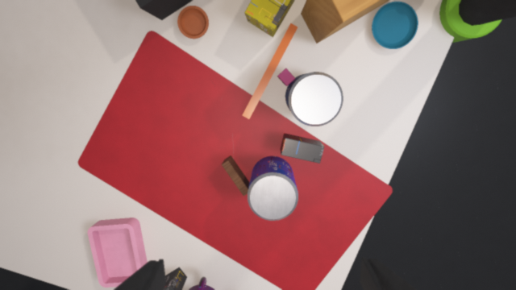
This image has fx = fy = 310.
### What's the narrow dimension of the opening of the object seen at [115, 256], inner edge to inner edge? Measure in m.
roughly 0.07 m

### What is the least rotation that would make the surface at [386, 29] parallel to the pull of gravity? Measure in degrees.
roughly 90 degrees

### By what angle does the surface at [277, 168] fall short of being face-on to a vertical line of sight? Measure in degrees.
roughly 90 degrees

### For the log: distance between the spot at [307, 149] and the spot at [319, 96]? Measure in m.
roughly 0.11 m

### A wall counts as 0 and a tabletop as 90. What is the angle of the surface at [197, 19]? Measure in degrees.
roughly 90 degrees

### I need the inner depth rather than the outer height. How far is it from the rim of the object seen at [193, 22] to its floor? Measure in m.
roughly 0.01 m

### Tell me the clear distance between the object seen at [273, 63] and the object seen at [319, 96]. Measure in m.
roughly 0.03 m

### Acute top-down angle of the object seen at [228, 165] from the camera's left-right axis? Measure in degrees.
roughly 56 degrees

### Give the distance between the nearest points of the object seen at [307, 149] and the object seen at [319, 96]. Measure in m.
roughly 0.03 m

